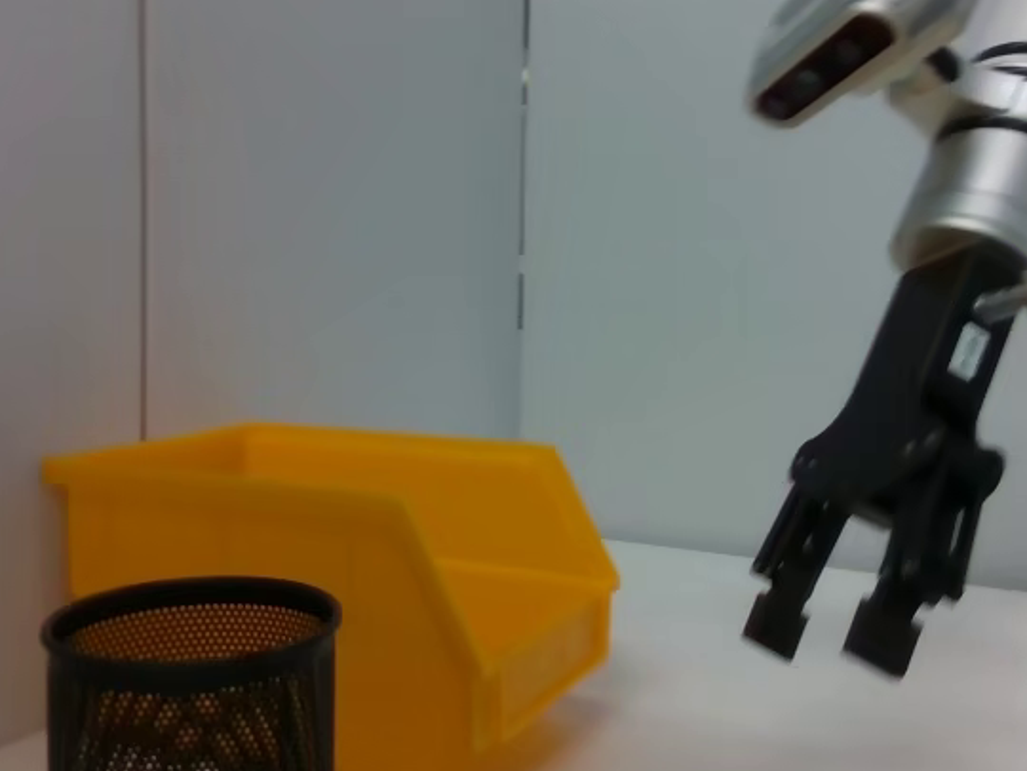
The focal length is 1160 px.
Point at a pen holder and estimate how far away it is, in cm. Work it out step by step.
Pixel: (193, 684)
Edges: (48, 682), (333, 682)
Apparent size = 333 − 48 = 285 px
Physical size ≈ 7.4 cm
Distance = focal length × physical size / apparent size = 1160 × 7.4 / 285 = 30.1 cm
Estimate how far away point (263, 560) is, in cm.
45.6
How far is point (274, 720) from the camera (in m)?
0.308
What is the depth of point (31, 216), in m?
0.494
